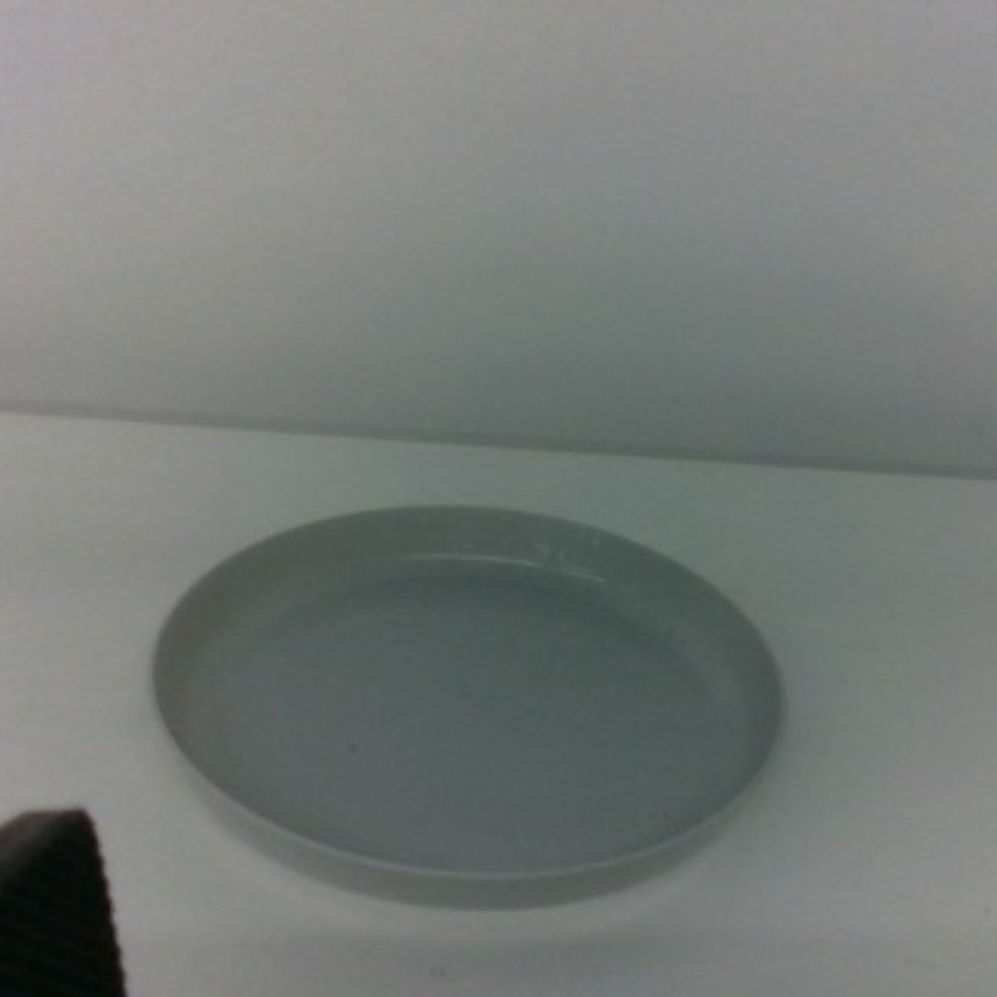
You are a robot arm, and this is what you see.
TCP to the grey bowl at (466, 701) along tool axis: 28.7 cm
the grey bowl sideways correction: left 5.1 cm
